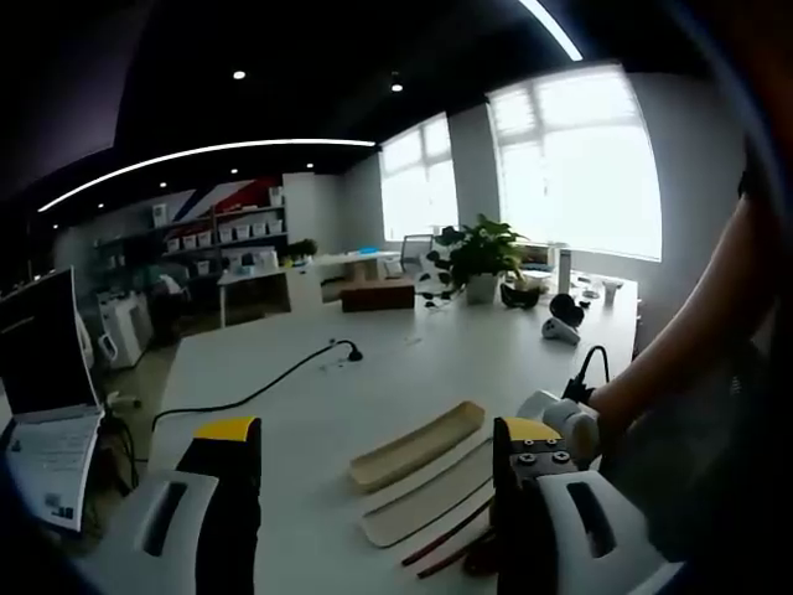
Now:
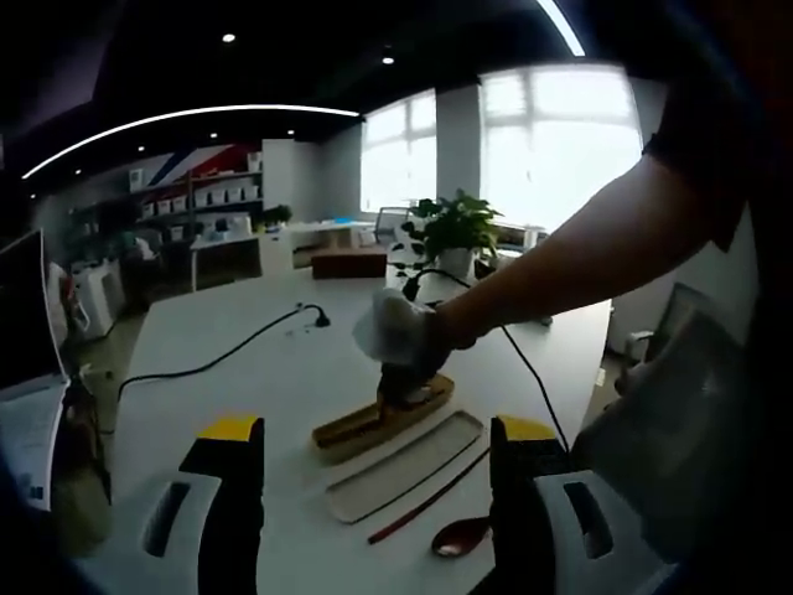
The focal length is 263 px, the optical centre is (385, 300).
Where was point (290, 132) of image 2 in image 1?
[309, 165]
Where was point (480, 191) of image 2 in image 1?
[500, 212]
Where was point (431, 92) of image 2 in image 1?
[442, 116]
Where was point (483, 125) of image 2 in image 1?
[496, 145]
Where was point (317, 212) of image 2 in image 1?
[342, 244]
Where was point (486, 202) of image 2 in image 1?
[507, 225]
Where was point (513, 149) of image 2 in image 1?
[528, 165]
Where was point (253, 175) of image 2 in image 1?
[276, 209]
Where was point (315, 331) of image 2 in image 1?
[348, 366]
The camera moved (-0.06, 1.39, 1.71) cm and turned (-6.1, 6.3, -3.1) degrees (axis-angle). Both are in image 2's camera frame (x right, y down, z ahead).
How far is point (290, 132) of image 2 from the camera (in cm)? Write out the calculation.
In image 1: (309, 165)
Lens distortion: too large to triangulate
Depth by eye ≈ 503.5 cm
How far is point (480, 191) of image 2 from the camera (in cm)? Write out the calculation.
In image 1: (500, 212)
Lens distortion: too large to triangulate
Depth by eye ≈ 254.4 cm
